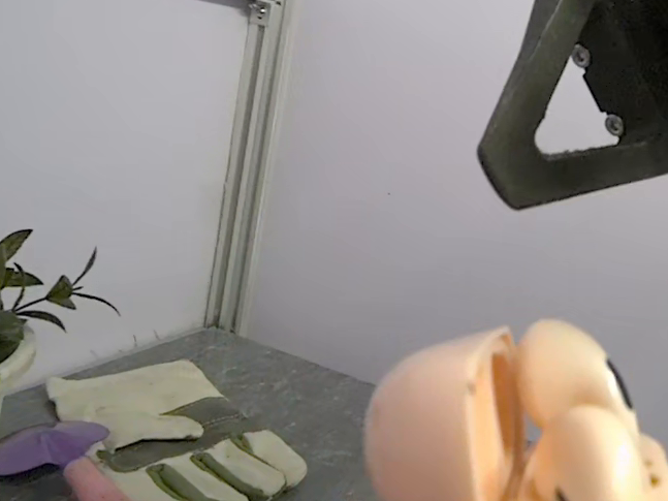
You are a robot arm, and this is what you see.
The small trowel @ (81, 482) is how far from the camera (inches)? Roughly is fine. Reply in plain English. From the lens, the small trowel @ (81, 482) is about 23 in away.
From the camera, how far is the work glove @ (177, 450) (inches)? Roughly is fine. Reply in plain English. The z-distance from the camera to the work glove @ (177, 450) is 26 in.
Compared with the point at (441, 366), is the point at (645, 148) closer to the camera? no
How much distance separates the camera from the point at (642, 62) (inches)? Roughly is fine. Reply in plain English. The z-distance from the camera to the point at (642, 62) is 6 in.
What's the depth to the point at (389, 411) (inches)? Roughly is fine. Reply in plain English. The point at (389, 411) appears at a camera distance of 3 in.
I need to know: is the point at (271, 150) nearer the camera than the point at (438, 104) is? no
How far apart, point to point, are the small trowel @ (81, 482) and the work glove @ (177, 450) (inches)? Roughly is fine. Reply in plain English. Between the small trowel @ (81, 482) and the work glove @ (177, 450), the distance is 3 in.
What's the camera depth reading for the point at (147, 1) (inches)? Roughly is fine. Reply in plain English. The point at (147, 1) lies at roughly 31 in from the camera.
